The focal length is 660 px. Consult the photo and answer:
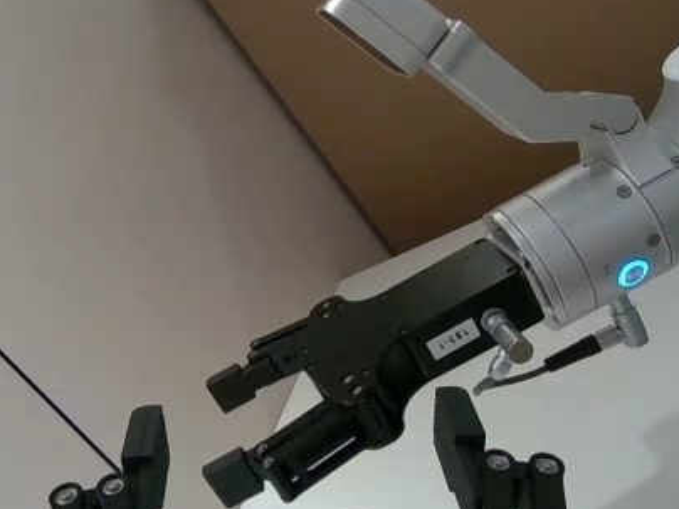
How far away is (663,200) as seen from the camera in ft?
0.882

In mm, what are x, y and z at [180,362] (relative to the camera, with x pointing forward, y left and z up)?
(649, 157, -105)

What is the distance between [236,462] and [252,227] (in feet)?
1.880

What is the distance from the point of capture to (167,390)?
623 millimetres

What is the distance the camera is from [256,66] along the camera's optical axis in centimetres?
93.1

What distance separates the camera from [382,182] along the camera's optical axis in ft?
3.036

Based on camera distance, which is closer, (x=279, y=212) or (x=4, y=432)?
(x=4, y=432)

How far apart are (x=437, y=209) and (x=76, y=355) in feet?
1.754

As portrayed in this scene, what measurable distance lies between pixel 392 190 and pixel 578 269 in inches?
26.18

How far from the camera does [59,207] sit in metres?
0.590

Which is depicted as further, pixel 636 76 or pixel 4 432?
pixel 636 76

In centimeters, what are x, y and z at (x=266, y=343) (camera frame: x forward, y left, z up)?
(33.5, 3.7, -4.4)

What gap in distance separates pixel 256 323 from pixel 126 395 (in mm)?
202

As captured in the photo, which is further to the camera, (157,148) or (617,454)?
(157,148)

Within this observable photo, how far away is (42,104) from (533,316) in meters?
0.520

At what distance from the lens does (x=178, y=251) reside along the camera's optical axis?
2.289ft

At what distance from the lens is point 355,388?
261mm

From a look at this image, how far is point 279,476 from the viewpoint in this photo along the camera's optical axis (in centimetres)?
25.3

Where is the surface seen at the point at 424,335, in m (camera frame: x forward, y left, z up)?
(0.274, -0.033, -0.032)

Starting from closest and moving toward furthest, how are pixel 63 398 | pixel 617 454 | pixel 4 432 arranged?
pixel 617 454, pixel 4 432, pixel 63 398

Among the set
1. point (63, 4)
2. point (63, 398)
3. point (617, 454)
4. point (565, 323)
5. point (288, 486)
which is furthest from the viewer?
point (63, 4)

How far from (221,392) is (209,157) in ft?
1.664

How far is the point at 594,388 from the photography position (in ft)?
1.656
